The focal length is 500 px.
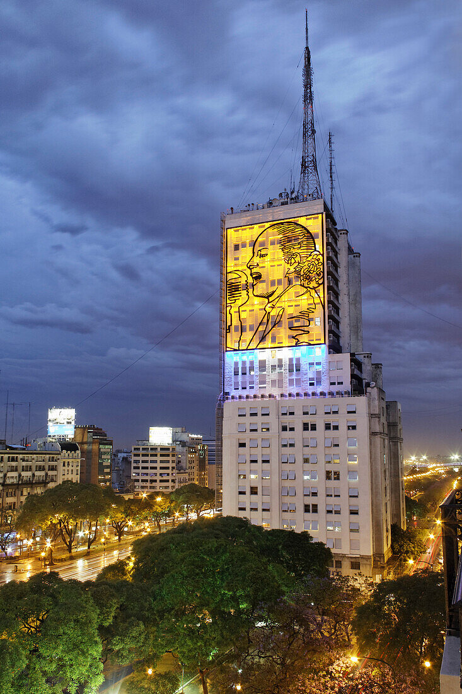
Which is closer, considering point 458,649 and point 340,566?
point 458,649

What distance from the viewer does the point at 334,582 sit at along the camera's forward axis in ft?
159

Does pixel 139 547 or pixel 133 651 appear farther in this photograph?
pixel 139 547

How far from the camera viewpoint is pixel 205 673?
1642 inches

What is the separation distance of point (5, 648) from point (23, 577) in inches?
2167

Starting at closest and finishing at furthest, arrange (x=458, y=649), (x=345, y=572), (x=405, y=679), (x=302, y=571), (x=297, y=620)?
(x=458, y=649), (x=405, y=679), (x=297, y=620), (x=302, y=571), (x=345, y=572)

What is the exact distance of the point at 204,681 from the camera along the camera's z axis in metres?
36.3

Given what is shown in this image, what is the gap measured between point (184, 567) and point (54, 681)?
440 inches

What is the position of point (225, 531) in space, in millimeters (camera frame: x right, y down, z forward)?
(-665, 21611, 59156)

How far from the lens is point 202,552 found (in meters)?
41.7

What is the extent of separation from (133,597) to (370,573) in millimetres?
50818

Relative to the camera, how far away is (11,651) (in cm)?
2877

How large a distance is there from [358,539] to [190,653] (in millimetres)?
50781

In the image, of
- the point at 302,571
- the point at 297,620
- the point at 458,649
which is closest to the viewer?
the point at 458,649

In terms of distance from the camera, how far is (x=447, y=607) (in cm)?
2094

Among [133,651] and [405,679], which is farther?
[133,651]

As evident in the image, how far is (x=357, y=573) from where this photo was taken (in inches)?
2835

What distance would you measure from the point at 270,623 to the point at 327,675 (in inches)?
347

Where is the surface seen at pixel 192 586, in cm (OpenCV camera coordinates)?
(-288, 1789, 3775)

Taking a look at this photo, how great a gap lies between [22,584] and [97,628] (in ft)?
19.8

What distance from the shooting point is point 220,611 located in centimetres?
3681

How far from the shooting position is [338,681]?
28266 millimetres

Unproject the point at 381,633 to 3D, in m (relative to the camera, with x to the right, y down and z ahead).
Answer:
(11.28, 21.40, 37.78)
